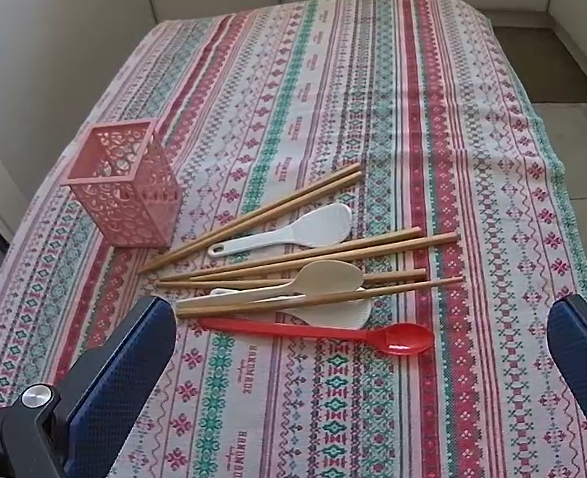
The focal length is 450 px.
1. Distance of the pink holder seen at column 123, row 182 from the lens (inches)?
13.6 in
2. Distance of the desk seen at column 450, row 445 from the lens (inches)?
11.1 in
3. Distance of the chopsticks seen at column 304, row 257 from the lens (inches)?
15.5 in
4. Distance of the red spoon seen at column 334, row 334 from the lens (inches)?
13.5 in
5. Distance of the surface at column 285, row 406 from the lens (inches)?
12.7 in
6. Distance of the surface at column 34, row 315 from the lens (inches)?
15.6 in
